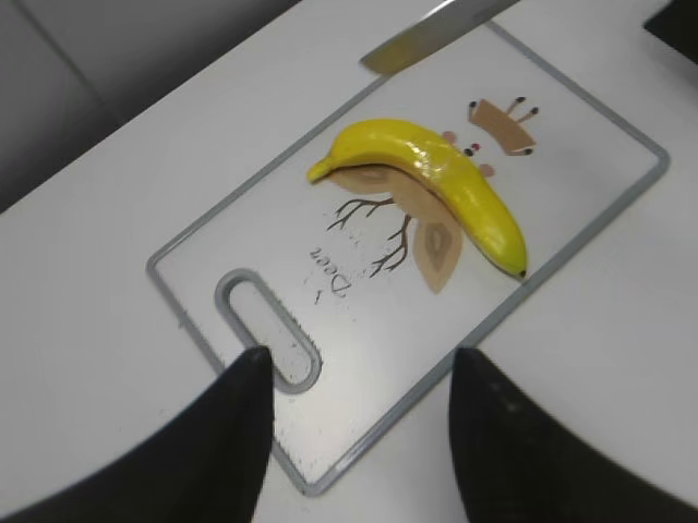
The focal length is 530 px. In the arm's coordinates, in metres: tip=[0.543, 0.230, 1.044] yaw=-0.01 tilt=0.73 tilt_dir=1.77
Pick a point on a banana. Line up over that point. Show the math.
Banana: at (400, 144)
Going straight down, the gripper lands at: (423, 428)
Offset right in the picture ≈ -0.009 m
Offset up in the picture ≈ 0.199 m
Picture right, in the arm's axes = (cos(yaw), sin(yaw)) = (cos(-0.01), sin(-0.01)) = (1.000, -0.010)
Picture up, in the arm's axes = (-sin(yaw), cos(yaw)) = (0.010, 1.000)
Move = offset right * picture right + offset up * picture up = -0.009 * (1.000, -0.010) + 0.199 * (0.010, 1.000) = (-0.007, 0.199) m
Goal = tip + move = (0.543, 0.230) + (-0.007, 0.199) = (0.536, 0.429) m
Length of the move = sqrt((-0.007)^2 + 0.199^2) = 0.199 m
Lined up to begin with (within 0.02 m)? 0.199 >= 0.02, so no
